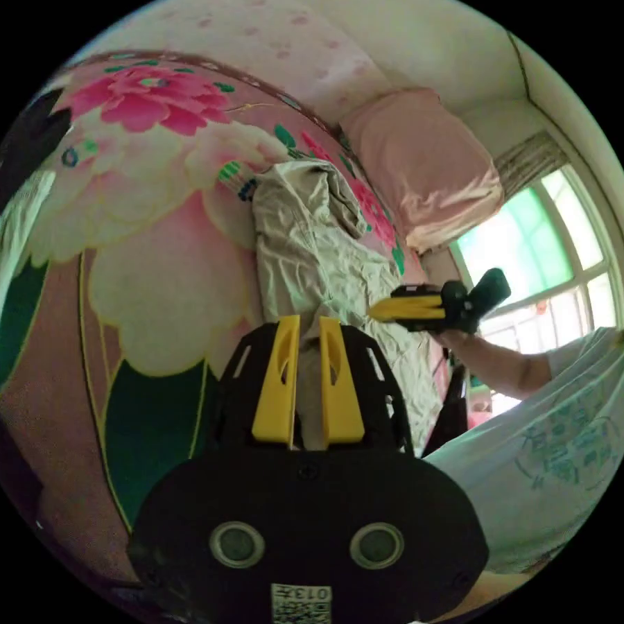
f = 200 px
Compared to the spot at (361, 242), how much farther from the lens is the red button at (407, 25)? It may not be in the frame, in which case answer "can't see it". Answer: can't see it
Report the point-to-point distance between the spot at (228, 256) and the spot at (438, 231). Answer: Approximately 1288 mm.
